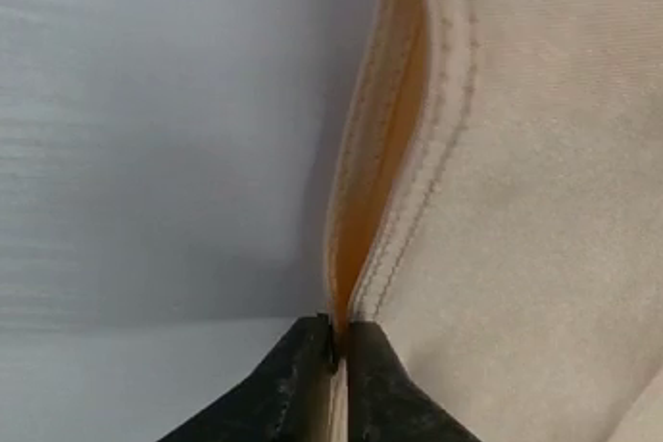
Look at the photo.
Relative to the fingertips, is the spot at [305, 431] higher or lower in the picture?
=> Lower
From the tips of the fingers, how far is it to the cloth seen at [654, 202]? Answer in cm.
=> About 7.2 cm
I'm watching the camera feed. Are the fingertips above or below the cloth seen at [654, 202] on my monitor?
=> Below
